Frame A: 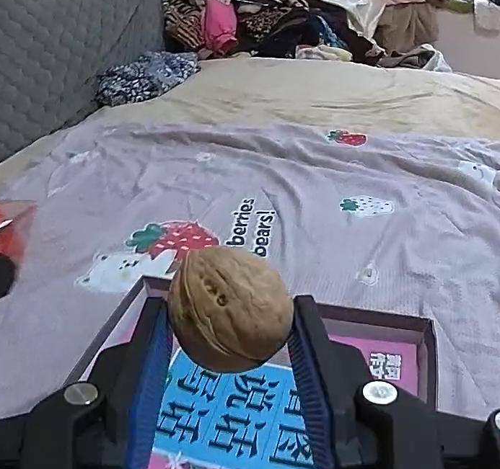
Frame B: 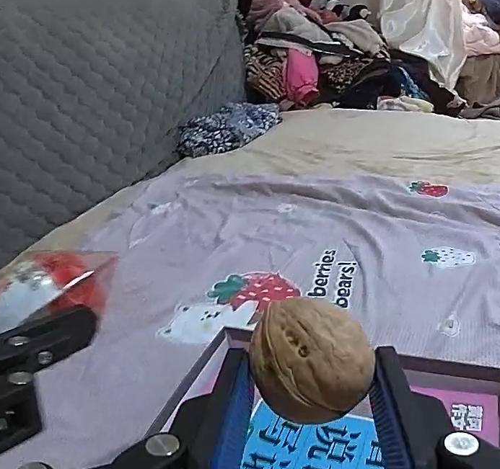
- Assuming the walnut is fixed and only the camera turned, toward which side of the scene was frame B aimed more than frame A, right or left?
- left
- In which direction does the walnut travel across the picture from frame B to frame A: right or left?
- left
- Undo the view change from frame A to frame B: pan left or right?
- right
